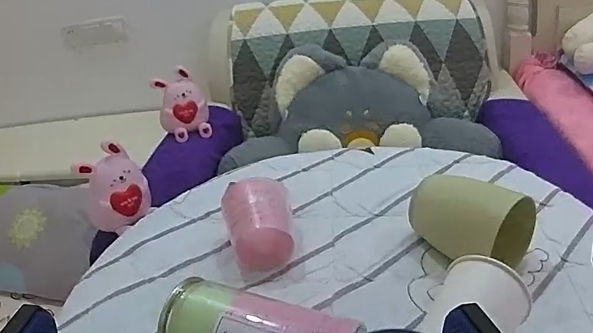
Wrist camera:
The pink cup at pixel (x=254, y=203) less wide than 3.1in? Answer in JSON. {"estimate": true}
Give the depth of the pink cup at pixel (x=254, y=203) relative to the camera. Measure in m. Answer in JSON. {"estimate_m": 0.415}
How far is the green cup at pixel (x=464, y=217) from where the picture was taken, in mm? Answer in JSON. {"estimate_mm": 346}
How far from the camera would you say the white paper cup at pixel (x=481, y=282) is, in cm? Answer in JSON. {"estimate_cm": 27.3}
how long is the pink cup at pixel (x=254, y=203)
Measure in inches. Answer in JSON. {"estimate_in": 3.3}
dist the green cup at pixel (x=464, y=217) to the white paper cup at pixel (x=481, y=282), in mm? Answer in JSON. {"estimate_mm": 85}
